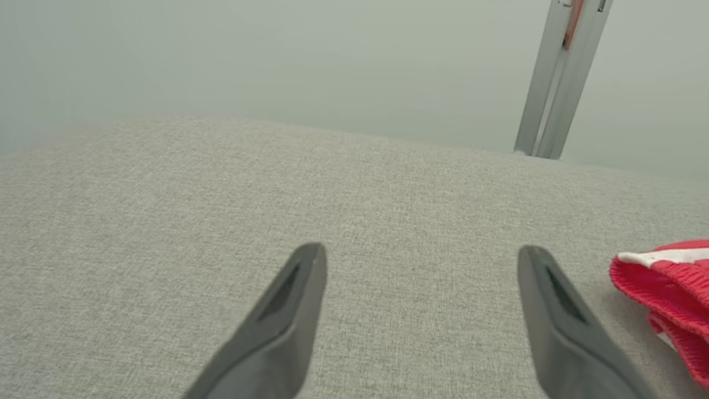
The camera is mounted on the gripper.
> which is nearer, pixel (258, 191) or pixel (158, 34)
Looking at pixel (258, 191) and pixel (158, 34), what sits nearer the lens is pixel (258, 191).
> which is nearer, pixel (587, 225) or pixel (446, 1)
Looking at pixel (587, 225) and pixel (446, 1), what sits nearer the lens is pixel (587, 225).
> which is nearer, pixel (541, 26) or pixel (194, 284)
Looking at pixel (541, 26) and pixel (194, 284), what sits nearer the lens is pixel (194, 284).
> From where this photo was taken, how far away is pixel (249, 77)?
The depth of pixel (249, 77) is 79.3 cm.
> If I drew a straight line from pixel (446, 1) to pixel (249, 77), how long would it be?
The distance from pixel (446, 1) to pixel (249, 77) is 32.6 cm.
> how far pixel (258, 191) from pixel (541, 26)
Taking depth into account, pixel (258, 191) and pixel (541, 26) are 52.4 cm apart.
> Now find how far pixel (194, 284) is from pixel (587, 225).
The vector from pixel (587, 225) to pixel (194, 284) has a length of 26.9 cm.
